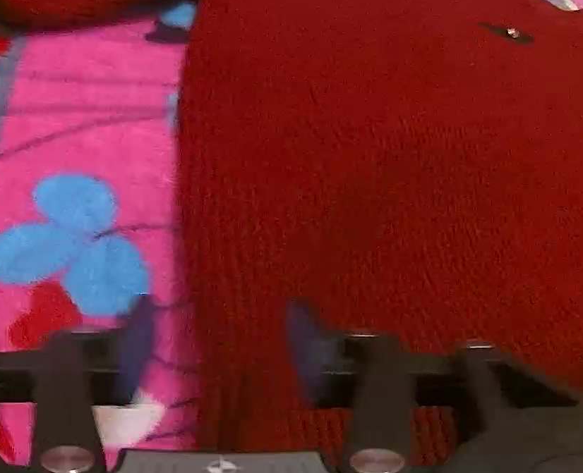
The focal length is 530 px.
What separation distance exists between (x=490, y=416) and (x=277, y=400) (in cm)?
10.9

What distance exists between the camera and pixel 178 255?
0.680 feet

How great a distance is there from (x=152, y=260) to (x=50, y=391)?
0.423 feet

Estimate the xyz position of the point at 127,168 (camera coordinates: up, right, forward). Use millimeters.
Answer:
(29, -72, 221)

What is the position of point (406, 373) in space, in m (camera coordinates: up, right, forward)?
(-0.025, 0.021, 0.091)

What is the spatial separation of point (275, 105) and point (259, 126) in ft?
0.067

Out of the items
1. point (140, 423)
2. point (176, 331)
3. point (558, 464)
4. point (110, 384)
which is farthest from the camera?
point (176, 331)

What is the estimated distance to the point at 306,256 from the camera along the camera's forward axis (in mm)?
219

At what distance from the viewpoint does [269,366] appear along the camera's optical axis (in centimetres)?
18.1

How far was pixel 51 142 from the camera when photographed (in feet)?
0.704

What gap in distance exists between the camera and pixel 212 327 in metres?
0.189

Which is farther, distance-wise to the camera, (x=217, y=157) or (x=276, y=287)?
(x=217, y=157)

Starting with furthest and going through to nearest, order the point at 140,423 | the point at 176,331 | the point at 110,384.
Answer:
the point at 176,331 → the point at 140,423 → the point at 110,384

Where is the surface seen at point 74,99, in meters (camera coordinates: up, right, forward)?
(0.066, -0.105, 0.233)

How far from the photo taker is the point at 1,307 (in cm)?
16.9

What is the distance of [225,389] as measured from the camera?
0.173 metres

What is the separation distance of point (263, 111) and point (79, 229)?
4.48 inches

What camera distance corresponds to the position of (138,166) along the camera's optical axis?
0.224 m

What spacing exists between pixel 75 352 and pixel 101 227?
121 mm

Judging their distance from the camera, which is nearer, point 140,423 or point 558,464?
point 558,464

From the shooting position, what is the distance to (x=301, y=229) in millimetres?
226

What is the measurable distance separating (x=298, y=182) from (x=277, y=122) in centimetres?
3.9
